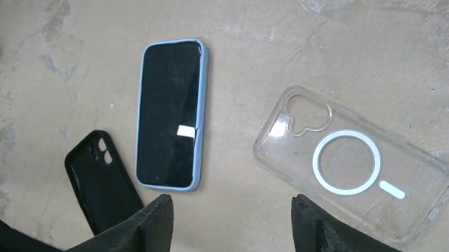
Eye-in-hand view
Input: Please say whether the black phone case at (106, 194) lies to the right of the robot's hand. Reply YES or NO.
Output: NO.
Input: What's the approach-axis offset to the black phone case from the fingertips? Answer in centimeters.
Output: About 12.7 cm.
